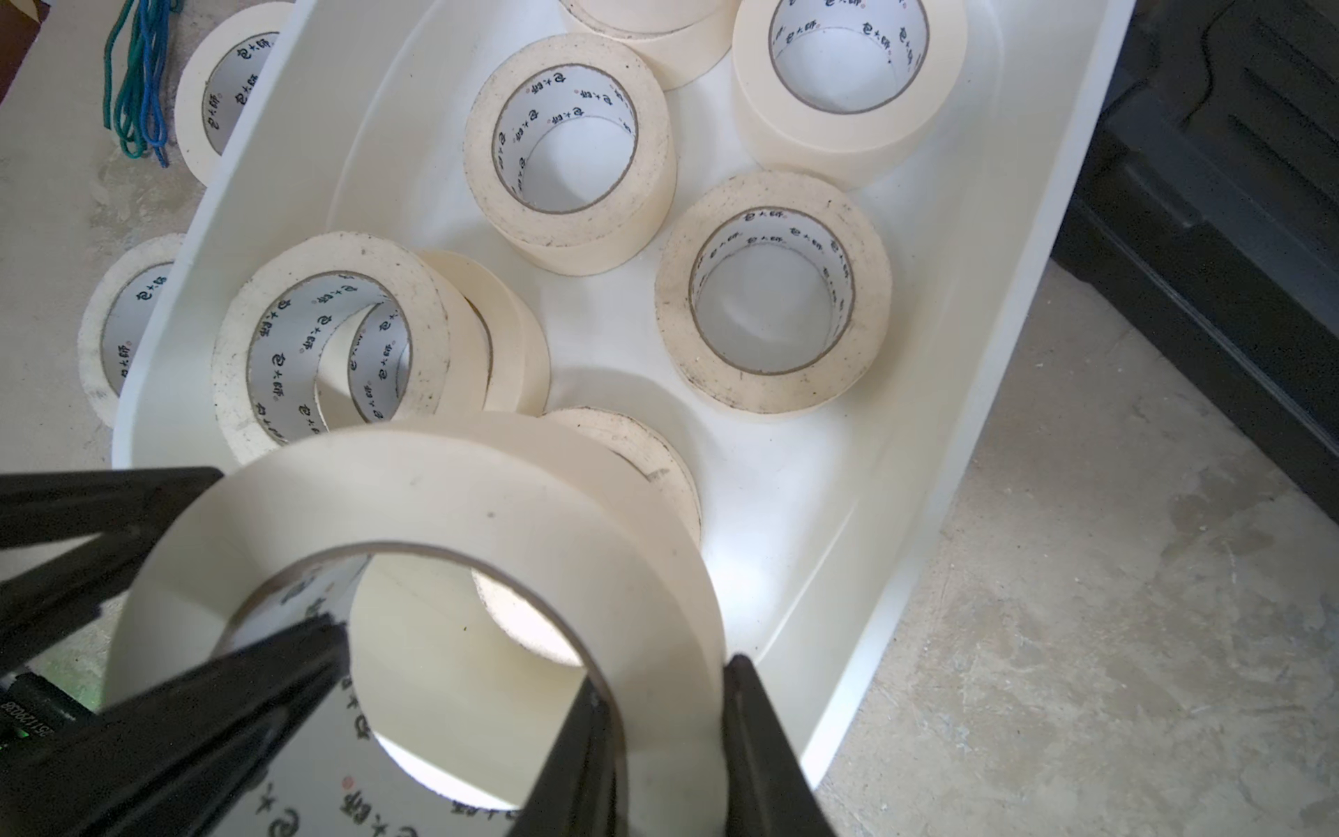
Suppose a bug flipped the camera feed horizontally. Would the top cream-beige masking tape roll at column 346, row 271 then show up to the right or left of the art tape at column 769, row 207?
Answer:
Right.
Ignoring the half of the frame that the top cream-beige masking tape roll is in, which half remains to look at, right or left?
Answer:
Right.
